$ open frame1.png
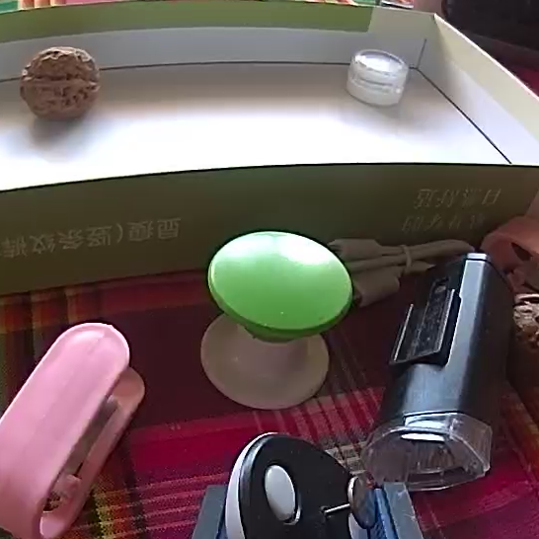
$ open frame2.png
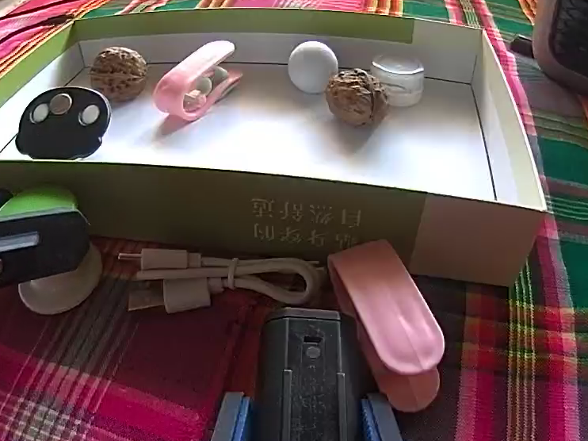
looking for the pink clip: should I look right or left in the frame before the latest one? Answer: left
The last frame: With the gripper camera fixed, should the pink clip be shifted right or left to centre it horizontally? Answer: left
